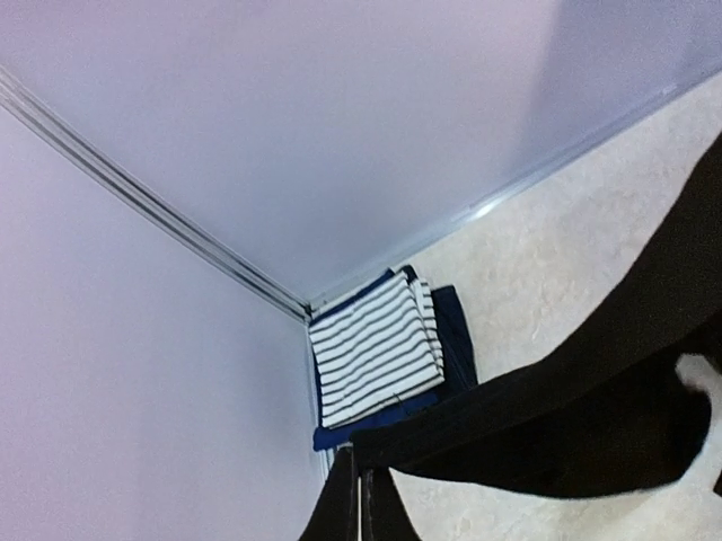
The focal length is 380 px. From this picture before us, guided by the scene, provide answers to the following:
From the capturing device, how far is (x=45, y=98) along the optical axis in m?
0.397

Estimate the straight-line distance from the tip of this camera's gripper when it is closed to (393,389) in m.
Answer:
0.411

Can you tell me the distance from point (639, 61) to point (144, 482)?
0.973 meters

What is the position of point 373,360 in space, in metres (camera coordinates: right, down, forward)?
(0.023, 0.137, 0.539)

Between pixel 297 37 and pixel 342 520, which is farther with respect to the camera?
pixel 297 37

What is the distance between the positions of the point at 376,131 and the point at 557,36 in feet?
1.083

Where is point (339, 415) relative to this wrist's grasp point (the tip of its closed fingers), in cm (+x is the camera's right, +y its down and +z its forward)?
(-2.8, 16.7, 43.8)

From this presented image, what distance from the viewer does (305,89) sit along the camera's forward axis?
1.612 feet

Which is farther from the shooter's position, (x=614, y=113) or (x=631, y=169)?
(x=614, y=113)

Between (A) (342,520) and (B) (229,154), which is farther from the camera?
(B) (229,154)

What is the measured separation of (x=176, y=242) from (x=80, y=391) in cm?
32.2

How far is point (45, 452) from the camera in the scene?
257 mm

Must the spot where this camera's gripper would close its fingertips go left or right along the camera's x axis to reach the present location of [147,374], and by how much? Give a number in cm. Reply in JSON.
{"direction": "left", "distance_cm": 26.8}

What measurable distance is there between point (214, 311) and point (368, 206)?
31.6cm

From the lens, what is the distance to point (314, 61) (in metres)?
0.462

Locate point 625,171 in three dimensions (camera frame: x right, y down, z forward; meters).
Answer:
(0.445, -0.155, 0.521)

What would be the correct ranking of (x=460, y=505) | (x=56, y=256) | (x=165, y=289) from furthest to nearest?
(x=165, y=289) → (x=460, y=505) → (x=56, y=256)

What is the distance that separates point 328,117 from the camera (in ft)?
1.736

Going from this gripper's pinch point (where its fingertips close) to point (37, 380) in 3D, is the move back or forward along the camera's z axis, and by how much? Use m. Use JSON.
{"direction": "forward", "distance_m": 0.196}

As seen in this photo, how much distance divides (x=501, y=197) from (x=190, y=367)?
584 mm

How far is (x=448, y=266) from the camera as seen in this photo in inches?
25.38

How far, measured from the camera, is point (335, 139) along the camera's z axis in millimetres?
557

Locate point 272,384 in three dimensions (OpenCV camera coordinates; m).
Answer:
(-0.147, 0.207, 0.628)

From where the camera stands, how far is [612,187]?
1.724 feet

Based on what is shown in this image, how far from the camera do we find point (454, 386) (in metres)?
0.491

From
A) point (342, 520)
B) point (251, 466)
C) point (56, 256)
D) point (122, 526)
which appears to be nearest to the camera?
point (342, 520)

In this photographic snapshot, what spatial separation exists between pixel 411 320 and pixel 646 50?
2.104ft
